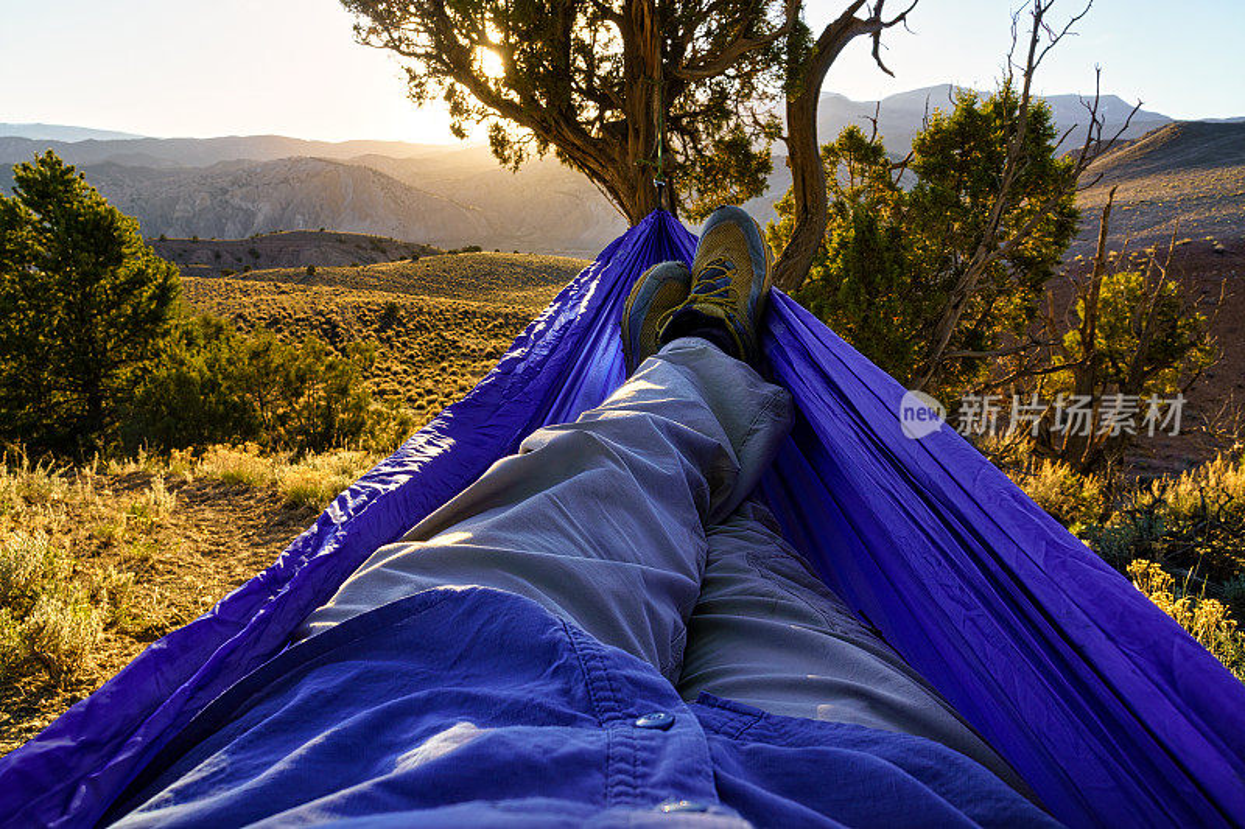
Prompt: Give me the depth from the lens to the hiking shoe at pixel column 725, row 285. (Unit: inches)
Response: 54.1

